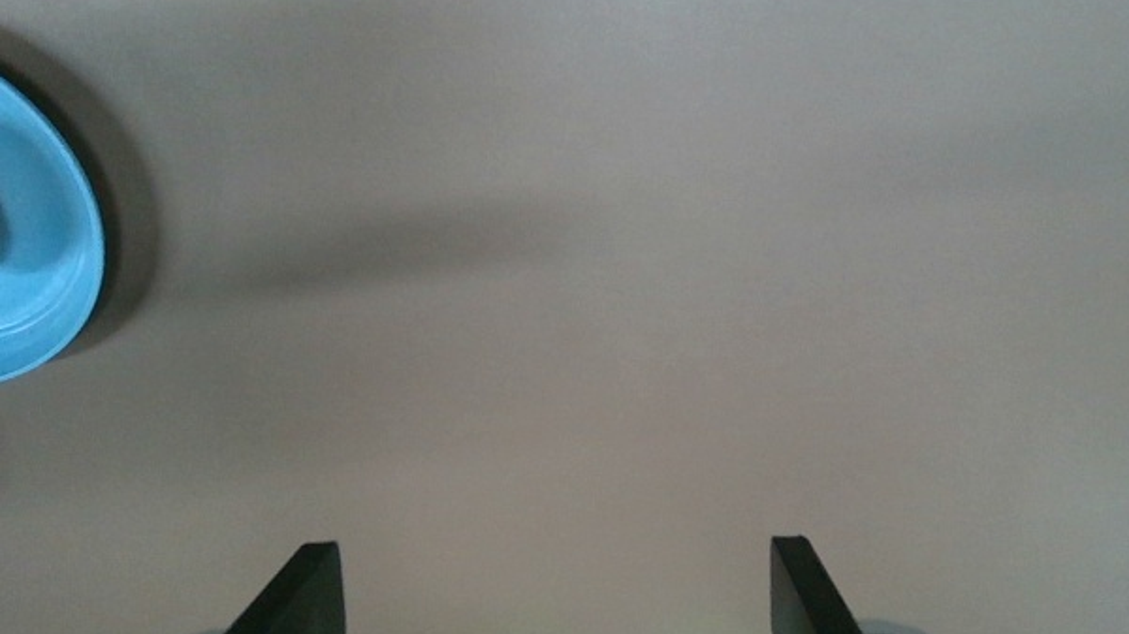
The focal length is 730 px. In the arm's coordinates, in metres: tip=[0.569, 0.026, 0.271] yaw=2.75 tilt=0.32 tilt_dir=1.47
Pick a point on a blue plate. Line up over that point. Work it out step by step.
Blue plate: pixel (51, 237)
Spot straight below the gripper: (534, 191)
Offset right in the picture ≈ -0.256 m
Offset up in the picture ≈ -0.011 m
Picture right, in the arm's axes = (cos(yaw), sin(yaw)) = (cos(2.75), sin(2.75)) = (-0.924, 0.382)
Picture up, in the arm's axes = (-sin(yaw), cos(yaw)) = (-0.382, -0.924)
Move = offset right × picture right + offset up × picture up = -0.256 × (-0.924, 0.382) + (-0.011) × (-0.382, -0.924) = (0.241, -0.088) m
Target = tip + move = (0.569, 0.026) + (0.241, -0.088) = (0.810, -0.062) m
Length of the move = √(0.241² + (-0.088)²) = 0.257 m
Already lined up (within 0.02 m)? 0.257 ≥ 0.02, so no
